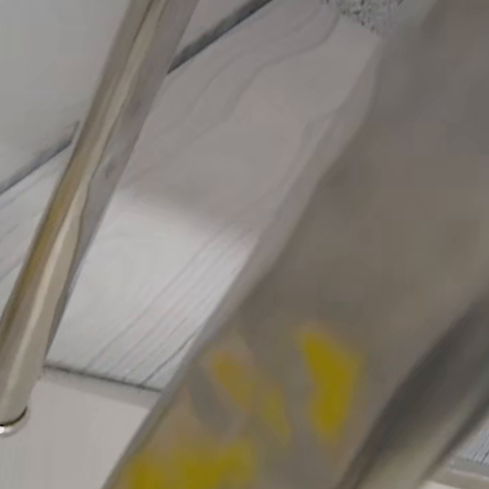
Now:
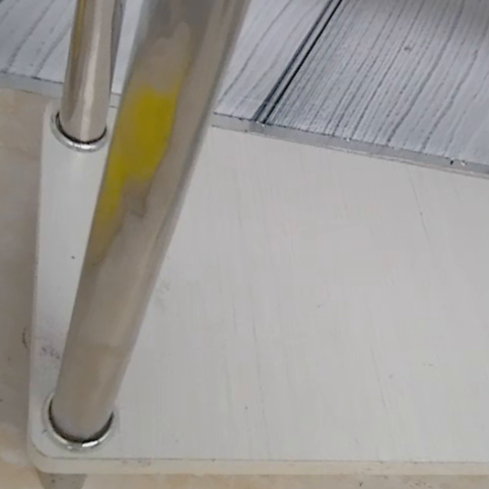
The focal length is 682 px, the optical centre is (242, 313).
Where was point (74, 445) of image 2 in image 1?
out of view
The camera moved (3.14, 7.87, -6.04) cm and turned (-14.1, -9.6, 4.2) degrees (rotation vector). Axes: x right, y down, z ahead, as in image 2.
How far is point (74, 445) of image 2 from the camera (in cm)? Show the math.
Match in image 1: out of view, so can't triangulate
Depth ≈ 28.1 cm
